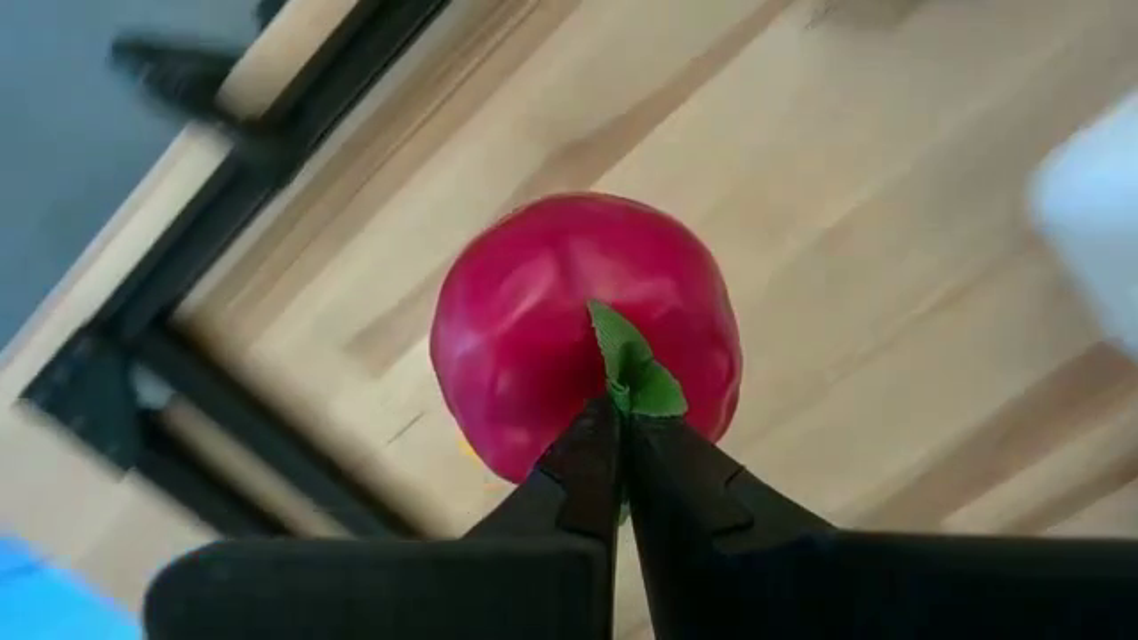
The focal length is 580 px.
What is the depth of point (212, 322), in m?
0.29
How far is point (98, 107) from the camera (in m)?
0.26
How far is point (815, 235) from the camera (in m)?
0.27
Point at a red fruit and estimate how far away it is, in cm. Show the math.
Location: (587, 248)
Endpoints: (432, 362), (727, 298)
Size in the image = sqrt((727 - 432)^2 + (362 - 298)^2) = 302 px
Actual size: about 6.1 cm
Depth = focal length * actual size / size in the image = 580 * 6.1 / 302 = 11.7 cm
